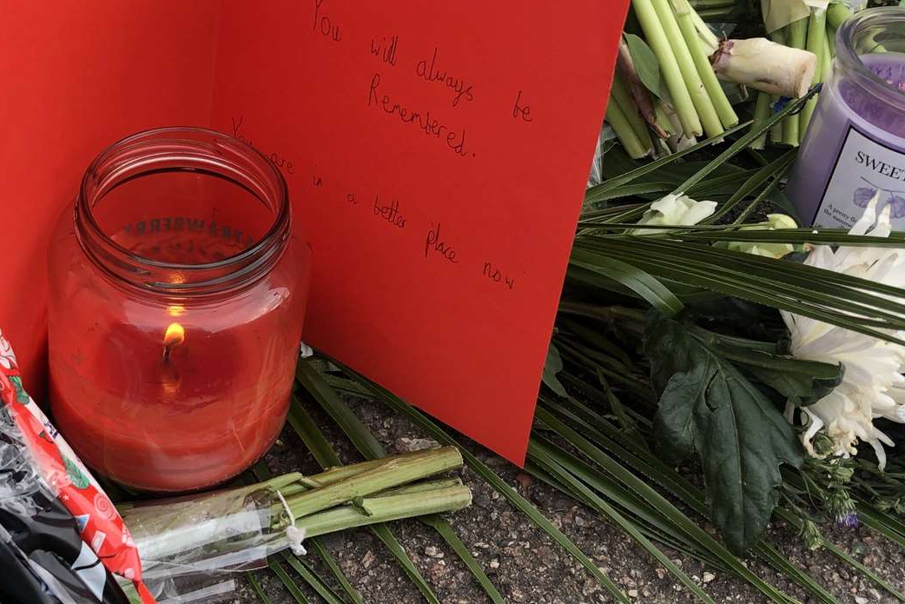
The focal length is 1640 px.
Q1. Depth to the glass jar @ x=175, y=308, please. In cm, please. Roughly is fine.
A1. 53cm.

Q2. Depth to the green leaf @ x=718, y=429, please. In cm, please. Roughly is fine.
A2. 56cm.

Q3. Depth to the green flower stem @ x=682, y=51, please. In cm, please. Roughly is fine.
A3. 73cm.

Q4. Depth to the handwritten note @ x=307, y=71, please. In cm, please. Roughly is fine.
A4. 58cm.

Q5. Depth to the white chrysanthemum flower @ x=855, y=387, please. In cm, please. Roughly is fine.
A5. 56cm.

